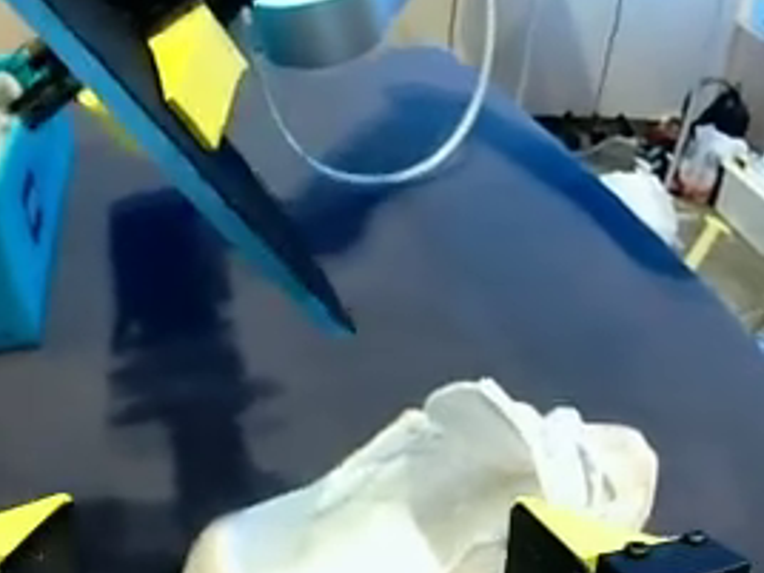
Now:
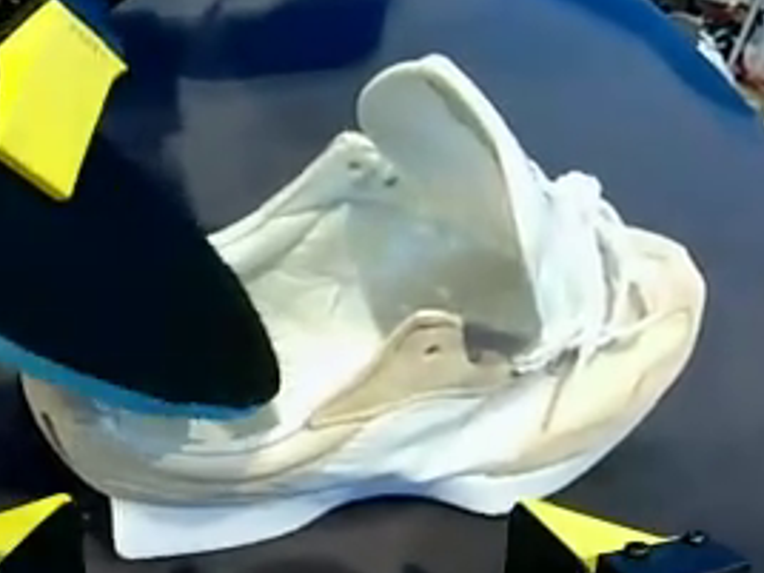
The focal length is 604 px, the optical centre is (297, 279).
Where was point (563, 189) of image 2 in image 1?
[552, 424]
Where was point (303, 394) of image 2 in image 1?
out of view
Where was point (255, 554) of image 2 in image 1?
out of view
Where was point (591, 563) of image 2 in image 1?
on the gripper
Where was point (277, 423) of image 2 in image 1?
out of view
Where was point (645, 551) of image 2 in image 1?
on the gripper
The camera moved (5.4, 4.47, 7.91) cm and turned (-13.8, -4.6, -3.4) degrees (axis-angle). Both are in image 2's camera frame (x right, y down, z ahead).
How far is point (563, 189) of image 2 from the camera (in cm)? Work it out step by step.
Same point in image 1: (552, 424)
Lens distortion: too large to triangulate
Depth by eye ≈ 20.2 cm
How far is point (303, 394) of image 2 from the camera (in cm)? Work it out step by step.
Same point in image 1: out of view, so can't triangulate
Depth by eye ≈ 16.8 cm
